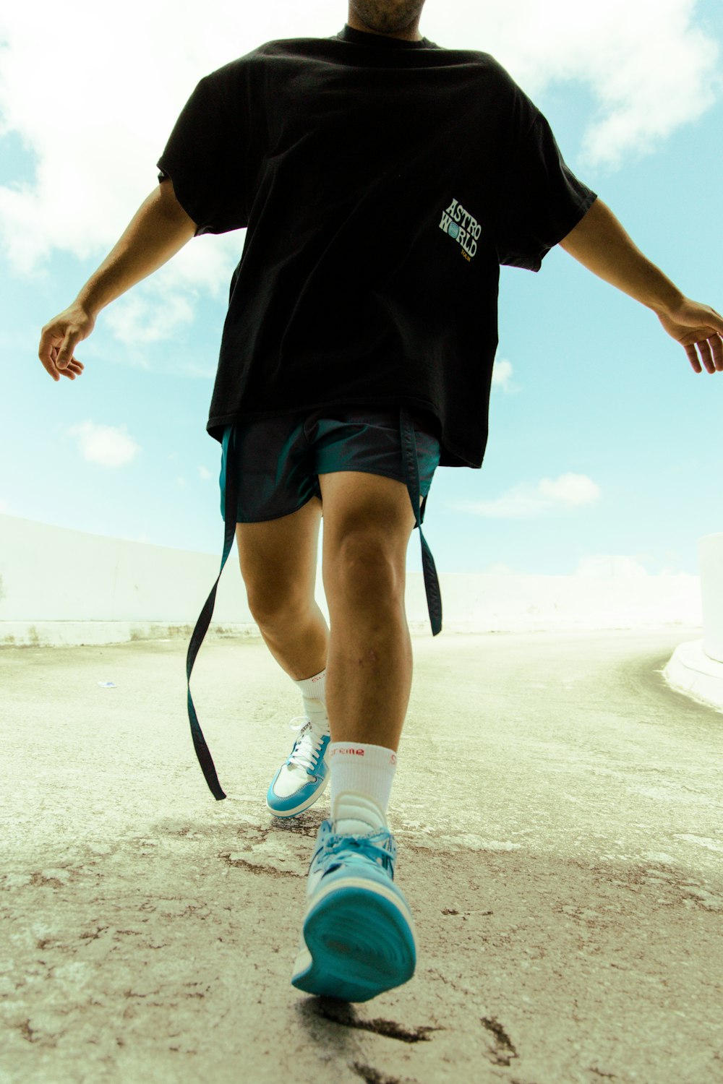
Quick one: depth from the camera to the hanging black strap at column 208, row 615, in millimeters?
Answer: approximately 1355 mm
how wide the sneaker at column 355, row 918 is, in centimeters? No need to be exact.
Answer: approximately 10 cm
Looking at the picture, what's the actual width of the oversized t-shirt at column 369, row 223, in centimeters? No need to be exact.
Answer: approximately 64 cm
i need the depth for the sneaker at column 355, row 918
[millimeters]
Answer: approximately 878 mm
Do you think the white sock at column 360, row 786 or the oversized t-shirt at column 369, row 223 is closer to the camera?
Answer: the white sock
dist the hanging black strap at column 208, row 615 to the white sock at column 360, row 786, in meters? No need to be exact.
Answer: approximately 0.42 m
